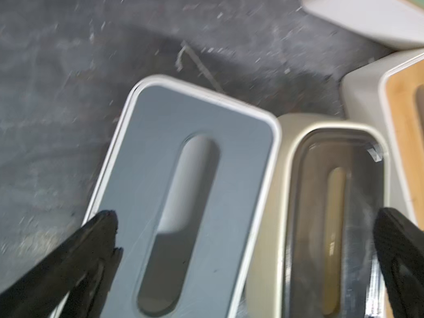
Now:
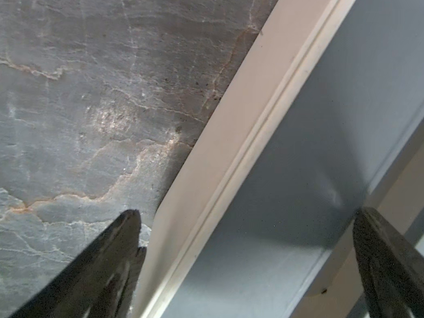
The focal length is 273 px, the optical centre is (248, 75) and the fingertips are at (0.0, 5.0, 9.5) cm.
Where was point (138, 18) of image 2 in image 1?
[35, 156]
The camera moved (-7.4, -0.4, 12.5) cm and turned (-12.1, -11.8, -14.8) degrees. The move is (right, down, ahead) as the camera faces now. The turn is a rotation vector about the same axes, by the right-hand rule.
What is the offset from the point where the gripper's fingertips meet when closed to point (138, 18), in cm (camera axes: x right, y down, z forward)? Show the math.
Same point in image 1: (35, 156)
Lens distortion: small, but non-square pixels can throw off triangulation
Estimated depth ≈ 12.2 cm
Right of the camera = (x - centre x) × depth / focal length = (138 - 248) × 12.2 / 273 = -4.9 cm
Down from the camera = (y - centre y) × depth / focal length = (18 - 75) × 12.2 / 273 = -2.5 cm
Offset = (right, down, depth) - fingertips = (-4.9, -2.5, 12.2) - (0.0, 5.0, 9.5) = (-4.9, -7.5, 2.7) cm
Between the fingers? no
